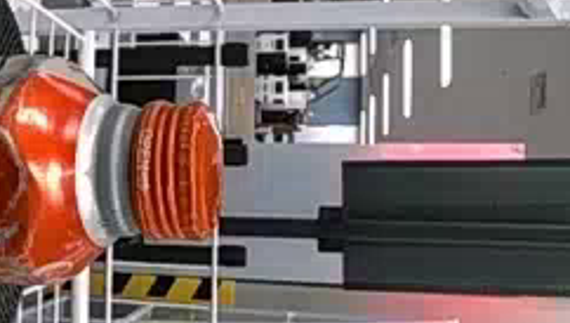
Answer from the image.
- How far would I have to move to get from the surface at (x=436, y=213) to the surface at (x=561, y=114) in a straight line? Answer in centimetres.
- Estimated: 270.0 centimetres.
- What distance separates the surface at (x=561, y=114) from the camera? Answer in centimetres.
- That's 360.0 centimetres.
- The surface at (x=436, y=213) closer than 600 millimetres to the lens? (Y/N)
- N
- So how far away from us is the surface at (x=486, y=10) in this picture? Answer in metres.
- Approximately 0.345 metres.
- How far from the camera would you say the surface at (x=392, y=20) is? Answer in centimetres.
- 35.0 centimetres or so.
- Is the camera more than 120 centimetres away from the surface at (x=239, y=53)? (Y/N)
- Y
